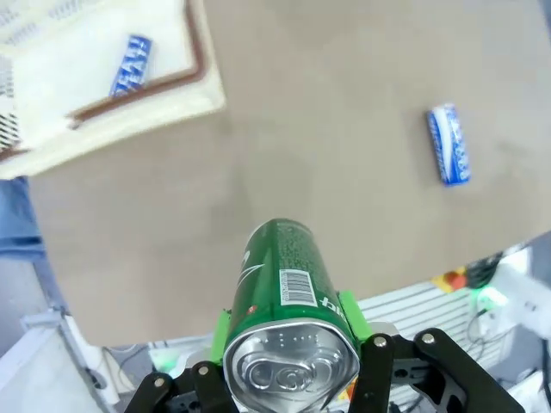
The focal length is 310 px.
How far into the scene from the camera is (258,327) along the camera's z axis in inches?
4.08

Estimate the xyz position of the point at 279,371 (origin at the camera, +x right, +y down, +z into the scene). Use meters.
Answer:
(0.003, 0.056, 0.101)

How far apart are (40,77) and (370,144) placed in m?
0.58

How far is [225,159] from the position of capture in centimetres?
47.1

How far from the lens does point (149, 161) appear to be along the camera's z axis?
1.477 ft

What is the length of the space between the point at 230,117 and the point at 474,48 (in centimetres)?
54.4

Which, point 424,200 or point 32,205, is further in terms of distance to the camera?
point 424,200

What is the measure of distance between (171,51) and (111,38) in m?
0.11

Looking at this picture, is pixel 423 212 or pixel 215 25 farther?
pixel 423 212

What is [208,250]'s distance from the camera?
1.616ft

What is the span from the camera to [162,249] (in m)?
0.48

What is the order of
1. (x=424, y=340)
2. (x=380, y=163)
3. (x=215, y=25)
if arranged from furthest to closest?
(x=380, y=163) → (x=215, y=25) → (x=424, y=340)

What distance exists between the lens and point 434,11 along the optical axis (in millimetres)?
475

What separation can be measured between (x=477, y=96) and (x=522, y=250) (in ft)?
1.70

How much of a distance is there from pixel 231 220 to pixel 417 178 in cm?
34.7

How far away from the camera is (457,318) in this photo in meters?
0.76

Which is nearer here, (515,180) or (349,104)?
(349,104)

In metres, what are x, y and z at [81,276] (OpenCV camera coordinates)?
(-0.325, 0.109, 0.460)

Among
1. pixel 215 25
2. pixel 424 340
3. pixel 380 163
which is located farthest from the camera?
pixel 380 163

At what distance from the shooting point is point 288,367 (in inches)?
3.97

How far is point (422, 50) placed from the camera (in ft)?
1.60

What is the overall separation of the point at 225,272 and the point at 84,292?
0.26 m

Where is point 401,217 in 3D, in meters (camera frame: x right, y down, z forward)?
(0.240, 0.008, 0.544)
